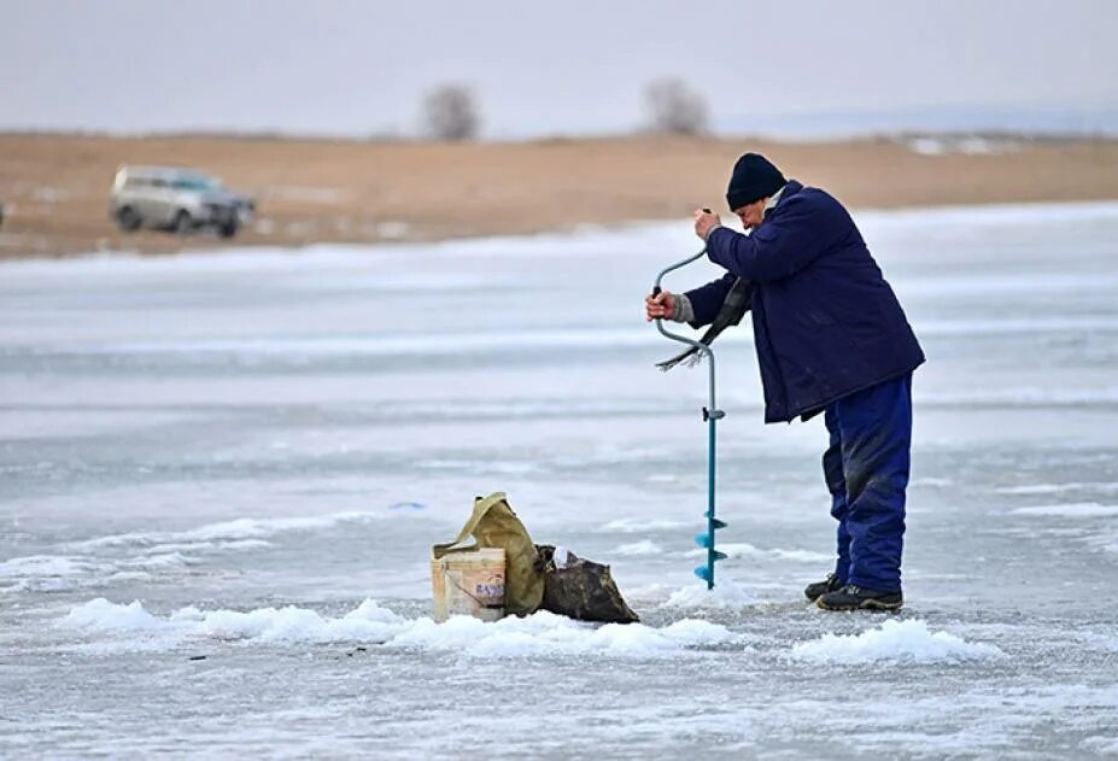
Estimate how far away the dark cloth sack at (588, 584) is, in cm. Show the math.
Edge pixels: (537, 546), (639, 620)
Actual size ≈ 43.4 cm
Size in pixels = √((639 − 537)² + (620 − 546)²) = 126 px
Focal length ≈ 4810 px
Distance from the camera = focal length × actual size ÷ size in pixels = 4810 × 43.4 ÷ 126 = 1656.8 cm
